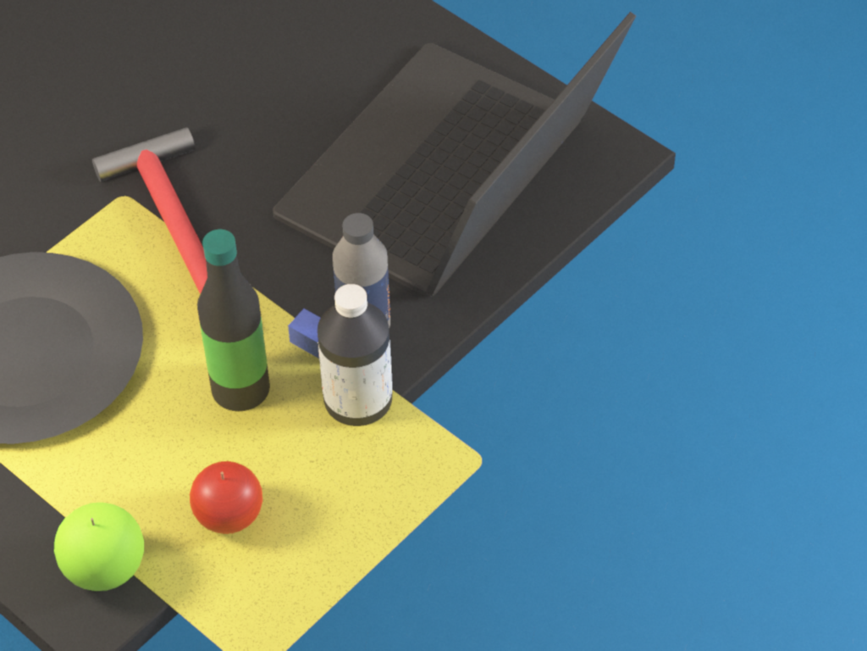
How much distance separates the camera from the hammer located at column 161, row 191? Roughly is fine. 225 cm
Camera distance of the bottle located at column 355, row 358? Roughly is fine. 200 cm
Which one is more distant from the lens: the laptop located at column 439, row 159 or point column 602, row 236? point column 602, row 236
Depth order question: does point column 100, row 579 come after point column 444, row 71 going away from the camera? no
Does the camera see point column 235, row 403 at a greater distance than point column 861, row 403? no
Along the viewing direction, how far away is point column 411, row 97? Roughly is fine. 235 cm
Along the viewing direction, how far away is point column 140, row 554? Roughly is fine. 195 cm
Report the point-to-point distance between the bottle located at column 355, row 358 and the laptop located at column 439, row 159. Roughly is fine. 37 cm
